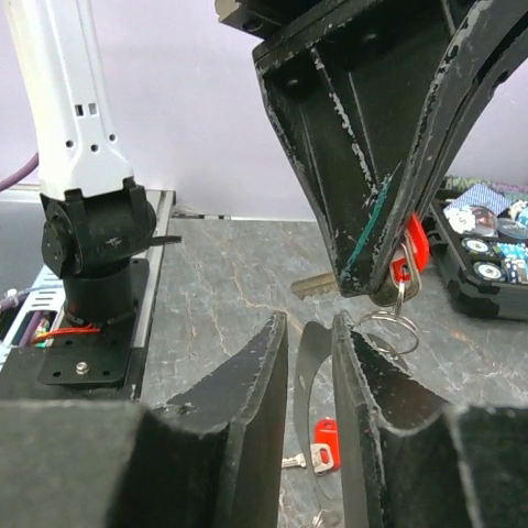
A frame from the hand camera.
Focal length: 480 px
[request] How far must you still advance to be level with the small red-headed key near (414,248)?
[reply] 1.9 cm.
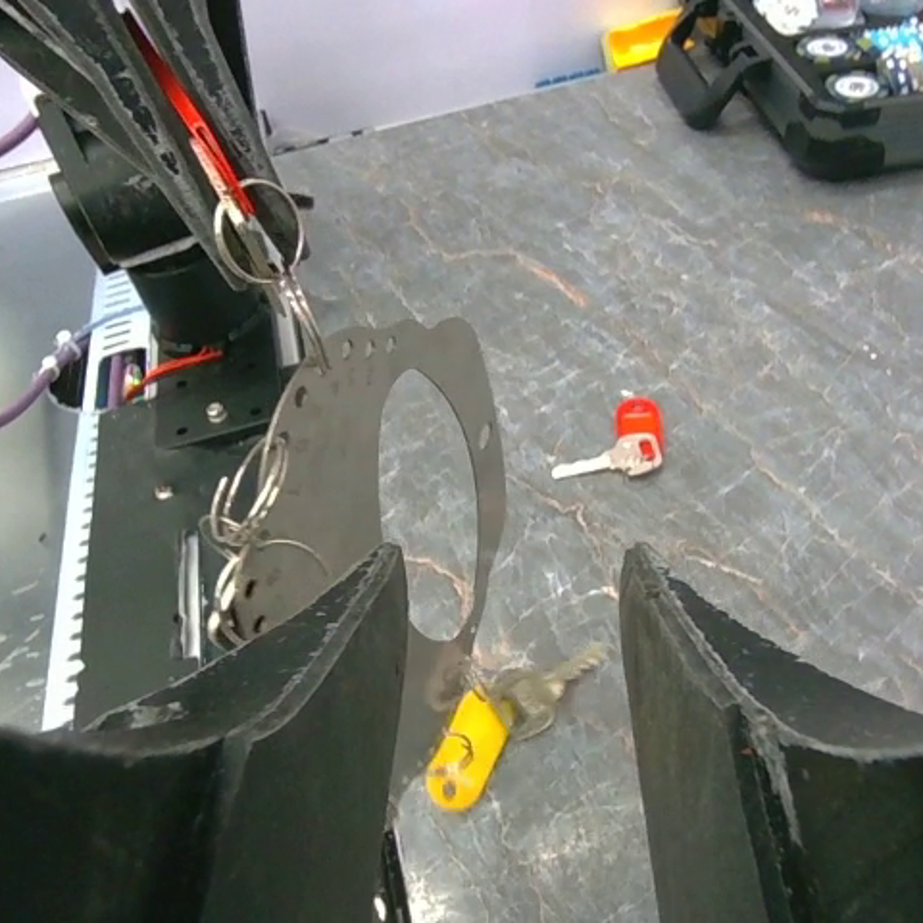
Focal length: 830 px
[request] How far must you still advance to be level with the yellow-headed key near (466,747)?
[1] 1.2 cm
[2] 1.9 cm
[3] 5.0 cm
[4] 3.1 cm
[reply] [4] 3.1 cm
